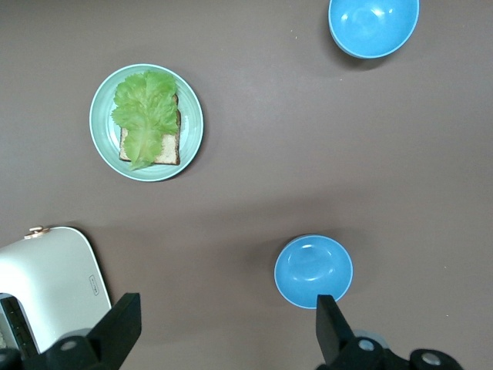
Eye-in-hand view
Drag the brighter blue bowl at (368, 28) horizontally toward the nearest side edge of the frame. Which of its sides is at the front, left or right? right
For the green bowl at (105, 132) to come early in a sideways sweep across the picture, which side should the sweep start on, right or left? left
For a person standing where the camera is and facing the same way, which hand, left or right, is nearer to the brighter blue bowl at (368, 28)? right
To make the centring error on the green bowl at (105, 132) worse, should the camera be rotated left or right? right
